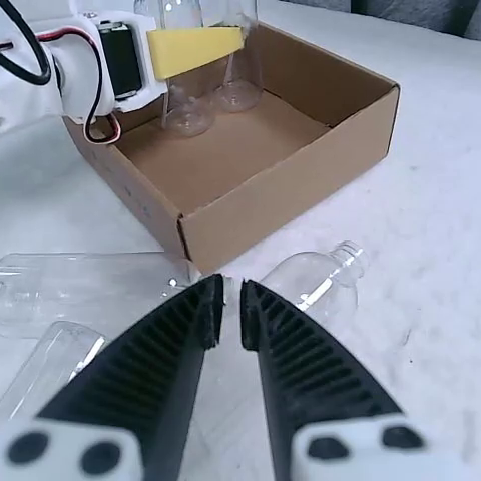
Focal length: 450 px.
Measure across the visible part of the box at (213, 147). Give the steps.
True size ≈ 16.4 cm
Edges: (126, 205), (345, 61)
Size in pixels = sqrt((345 - 126)^2 + (205 - 61)^2) = 262 px
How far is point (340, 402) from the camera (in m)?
0.089
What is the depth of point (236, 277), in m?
0.249
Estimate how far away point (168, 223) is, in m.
0.224
